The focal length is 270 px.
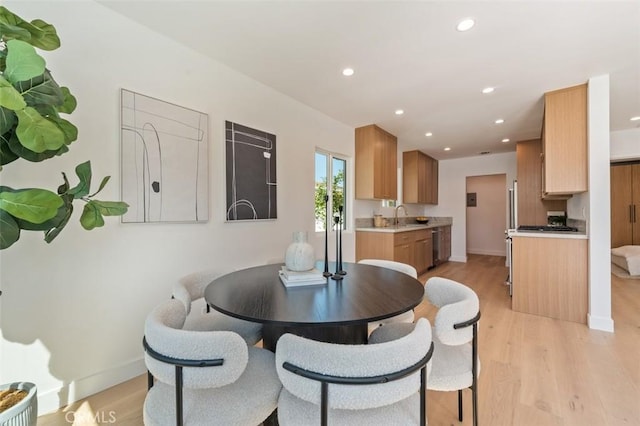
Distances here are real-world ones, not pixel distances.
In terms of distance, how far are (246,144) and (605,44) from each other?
313 cm

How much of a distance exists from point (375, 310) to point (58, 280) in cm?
187

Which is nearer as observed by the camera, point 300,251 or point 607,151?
point 300,251

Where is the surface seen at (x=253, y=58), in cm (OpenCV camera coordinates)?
(-59, -136, 238)

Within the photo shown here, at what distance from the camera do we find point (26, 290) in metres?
1.52

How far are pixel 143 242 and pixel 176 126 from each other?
92cm

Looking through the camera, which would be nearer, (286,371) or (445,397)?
(286,371)

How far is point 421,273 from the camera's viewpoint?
16.5 feet

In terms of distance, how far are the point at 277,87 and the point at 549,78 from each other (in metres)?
2.77

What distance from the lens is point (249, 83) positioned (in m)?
2.71

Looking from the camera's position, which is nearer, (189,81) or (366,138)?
(189,81)

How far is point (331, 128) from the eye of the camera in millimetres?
3865

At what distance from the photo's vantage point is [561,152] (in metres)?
2.94

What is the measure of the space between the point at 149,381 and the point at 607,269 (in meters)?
3.85

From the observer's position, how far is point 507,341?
246 centimetres

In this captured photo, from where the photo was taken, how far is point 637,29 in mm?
1987

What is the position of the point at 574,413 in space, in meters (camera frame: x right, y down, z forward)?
(1.47, 1.16, 1.56)

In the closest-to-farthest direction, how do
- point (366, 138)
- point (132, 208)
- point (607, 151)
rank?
point (132, 208) → point (607, 151) → point (366, 138)

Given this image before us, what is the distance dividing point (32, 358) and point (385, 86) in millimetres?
3470

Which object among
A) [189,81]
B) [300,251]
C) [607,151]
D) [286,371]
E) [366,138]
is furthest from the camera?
[366,138]

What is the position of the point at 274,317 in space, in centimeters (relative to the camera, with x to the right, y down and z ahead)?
(-17, 39, 100)

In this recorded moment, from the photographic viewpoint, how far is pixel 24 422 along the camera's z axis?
1.05 meters

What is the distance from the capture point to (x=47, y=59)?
1.58 m
